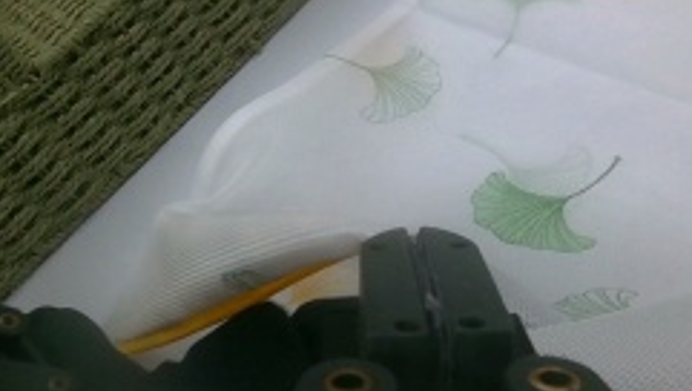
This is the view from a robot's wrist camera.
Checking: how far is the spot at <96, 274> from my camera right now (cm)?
29.5 centimetres.

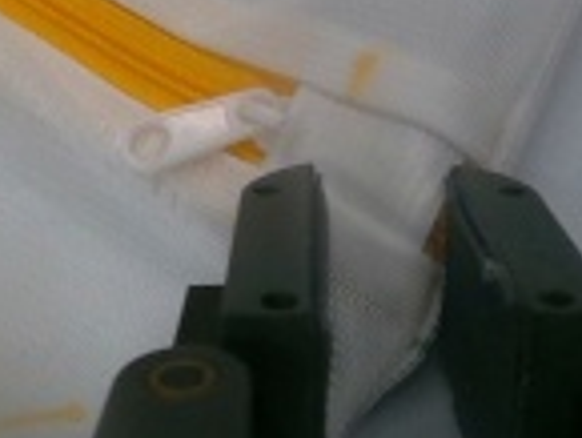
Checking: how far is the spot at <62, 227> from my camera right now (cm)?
11.5 centimetres.

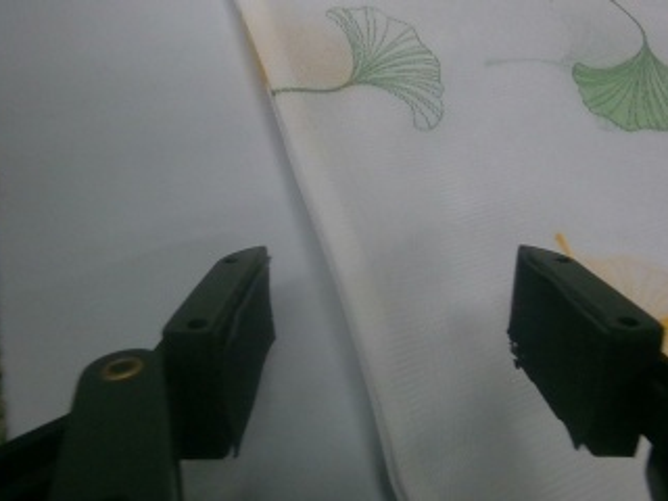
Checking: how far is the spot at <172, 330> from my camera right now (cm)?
6.6 centimetres.

